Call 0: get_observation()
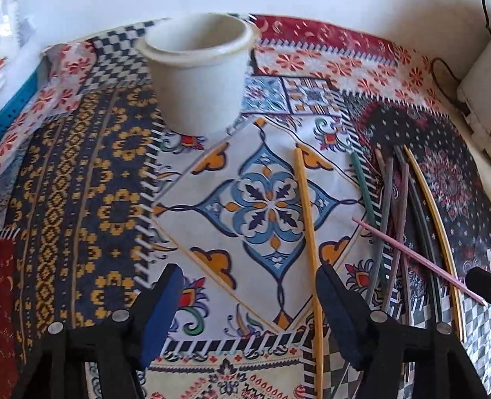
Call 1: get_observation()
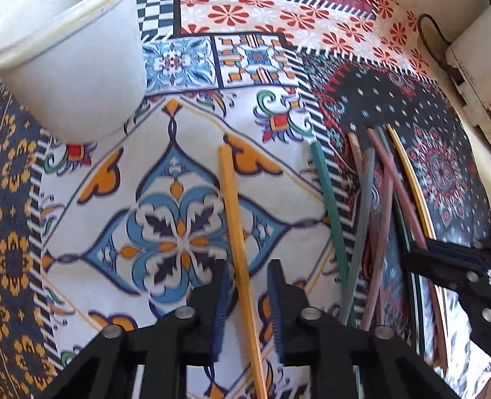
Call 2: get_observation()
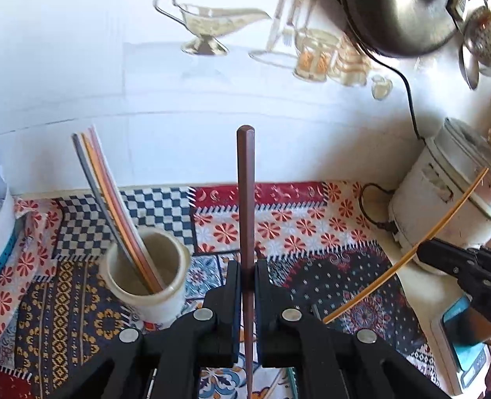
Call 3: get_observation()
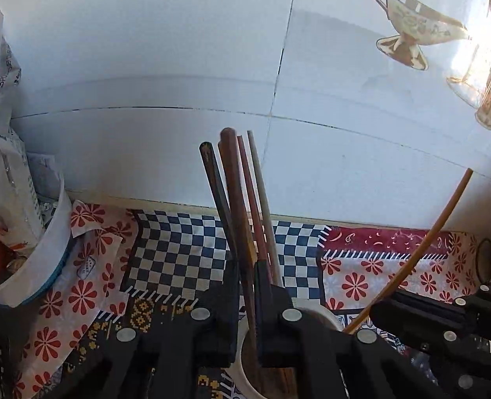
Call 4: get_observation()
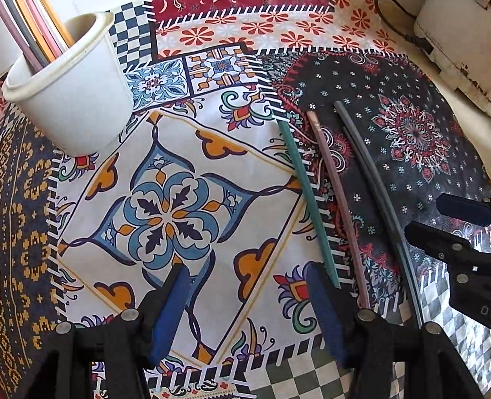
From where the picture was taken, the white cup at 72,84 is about 107 millimeters away.
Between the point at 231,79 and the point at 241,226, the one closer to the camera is the point at 241,226.
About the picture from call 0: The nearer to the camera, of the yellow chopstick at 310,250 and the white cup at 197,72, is the white cup.
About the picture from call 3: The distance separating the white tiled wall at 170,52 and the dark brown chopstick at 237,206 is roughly 134 millimeters.
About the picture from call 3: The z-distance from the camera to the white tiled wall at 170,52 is 158 millimeters.
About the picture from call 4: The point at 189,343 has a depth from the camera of 127 millimeters.
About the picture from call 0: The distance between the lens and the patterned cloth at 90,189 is 189 millimeters.
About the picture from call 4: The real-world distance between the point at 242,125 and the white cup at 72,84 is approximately 129 millimeters.
